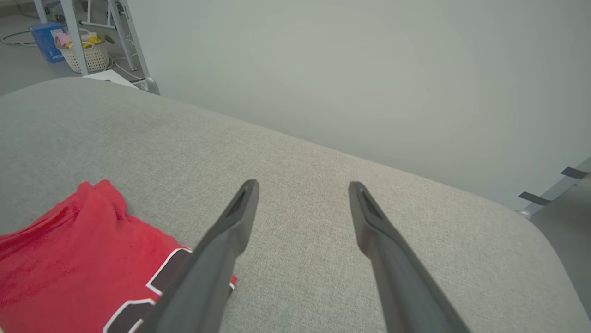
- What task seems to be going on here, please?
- Possibly picking up or folding cloth.
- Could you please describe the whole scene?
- A red cloth item with black and white patches lies on a grey, rounded surface, with two dark gripper fingers reaching in from the bottom. A plain pale wall or panel stands behind the surface. In the upper left are a metal frame that looks like a ladder, a light basket holding colourful items, and something blue on the floor.
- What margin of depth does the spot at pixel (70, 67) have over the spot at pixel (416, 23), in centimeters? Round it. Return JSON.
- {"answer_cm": 90}
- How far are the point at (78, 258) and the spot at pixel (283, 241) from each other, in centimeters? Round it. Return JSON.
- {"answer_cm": 19}
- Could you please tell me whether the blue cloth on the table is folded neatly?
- The cloth is actually mostly red, and it isn't neatly folded.
